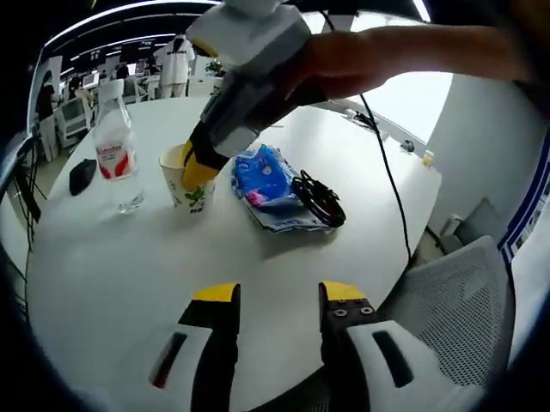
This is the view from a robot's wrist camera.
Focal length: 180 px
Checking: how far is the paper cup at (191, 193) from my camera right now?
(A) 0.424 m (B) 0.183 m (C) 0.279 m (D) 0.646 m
B
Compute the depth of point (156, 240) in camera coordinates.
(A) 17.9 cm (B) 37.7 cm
A
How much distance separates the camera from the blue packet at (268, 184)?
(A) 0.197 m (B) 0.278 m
B
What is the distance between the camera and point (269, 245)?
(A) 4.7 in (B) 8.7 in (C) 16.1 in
B
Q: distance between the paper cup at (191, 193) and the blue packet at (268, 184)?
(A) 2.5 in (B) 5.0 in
B
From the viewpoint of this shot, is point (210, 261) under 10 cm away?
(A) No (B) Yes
A
